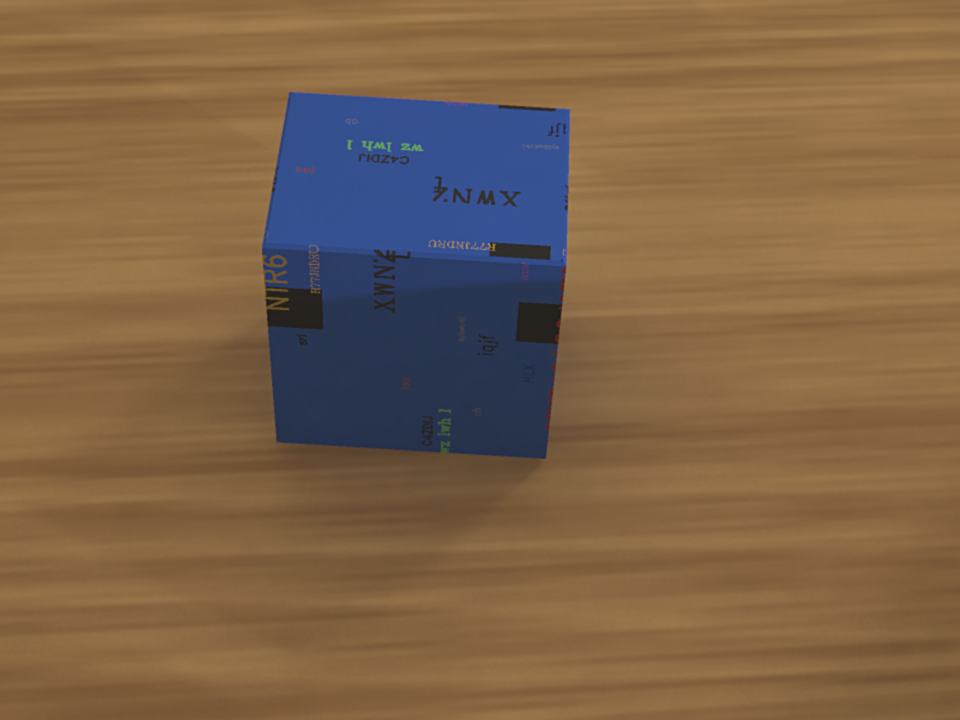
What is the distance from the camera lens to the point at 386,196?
389mm

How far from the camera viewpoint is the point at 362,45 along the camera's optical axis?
523mm

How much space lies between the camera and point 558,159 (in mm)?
398

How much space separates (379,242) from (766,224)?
141mm

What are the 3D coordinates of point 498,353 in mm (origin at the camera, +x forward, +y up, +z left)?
(400, 1, -4)

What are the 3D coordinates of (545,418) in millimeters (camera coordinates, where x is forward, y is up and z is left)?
(417, -13, -15)

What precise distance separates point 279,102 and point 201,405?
10.9cm

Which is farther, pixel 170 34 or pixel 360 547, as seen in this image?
pixel 170 34

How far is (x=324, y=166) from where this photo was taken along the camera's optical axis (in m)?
0.394

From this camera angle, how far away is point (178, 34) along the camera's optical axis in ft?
1.718

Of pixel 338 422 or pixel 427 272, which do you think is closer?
pixel 427 272

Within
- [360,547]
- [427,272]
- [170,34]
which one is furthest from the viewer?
[170,34]

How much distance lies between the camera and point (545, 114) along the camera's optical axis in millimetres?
408

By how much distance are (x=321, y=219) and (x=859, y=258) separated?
0.527 ft

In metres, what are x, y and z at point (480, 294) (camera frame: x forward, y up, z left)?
(0.386, 0.014, 0.000)

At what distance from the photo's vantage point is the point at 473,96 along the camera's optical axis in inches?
20.12

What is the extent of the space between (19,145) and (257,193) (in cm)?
6.7

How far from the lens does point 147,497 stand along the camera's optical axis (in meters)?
0.418

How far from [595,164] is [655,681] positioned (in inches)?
6.29

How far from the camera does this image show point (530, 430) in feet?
1.378

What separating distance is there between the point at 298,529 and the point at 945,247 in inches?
7.40

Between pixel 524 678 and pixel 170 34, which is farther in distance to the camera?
pixel 170 34

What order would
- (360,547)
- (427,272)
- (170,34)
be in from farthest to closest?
1. (170,34)
2. (360,547)
3. (427,272)
